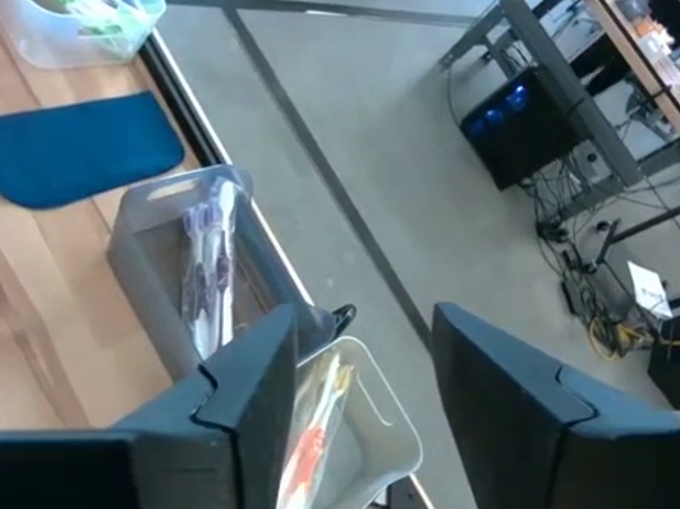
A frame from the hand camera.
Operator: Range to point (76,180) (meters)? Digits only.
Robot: 0.459
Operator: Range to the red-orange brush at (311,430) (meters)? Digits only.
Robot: 0.431
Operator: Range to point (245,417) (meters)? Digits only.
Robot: 0.061
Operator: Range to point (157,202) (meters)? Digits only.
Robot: 0.443
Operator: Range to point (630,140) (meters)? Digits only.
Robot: 2.599
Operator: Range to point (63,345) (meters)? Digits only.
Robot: 0.397
